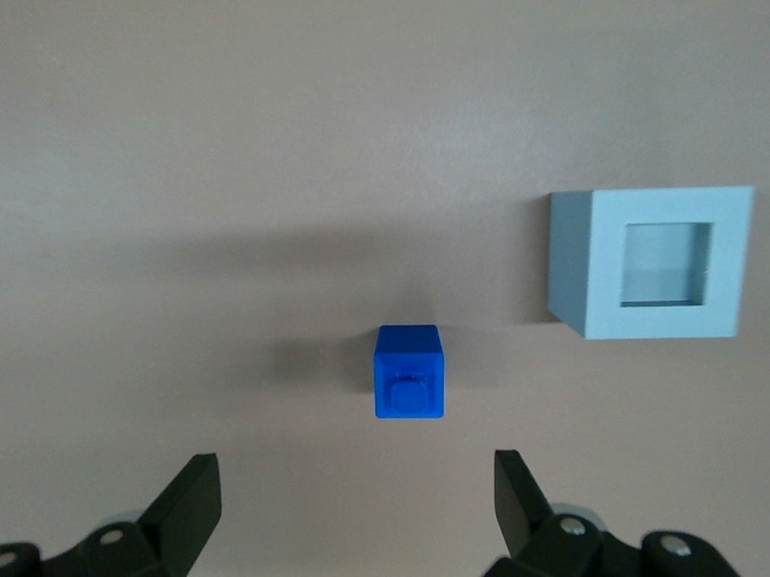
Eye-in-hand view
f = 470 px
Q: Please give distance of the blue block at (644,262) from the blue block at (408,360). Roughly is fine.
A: 16 cm
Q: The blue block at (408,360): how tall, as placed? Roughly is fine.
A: 8 cm
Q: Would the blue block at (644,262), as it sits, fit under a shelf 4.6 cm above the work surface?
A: no
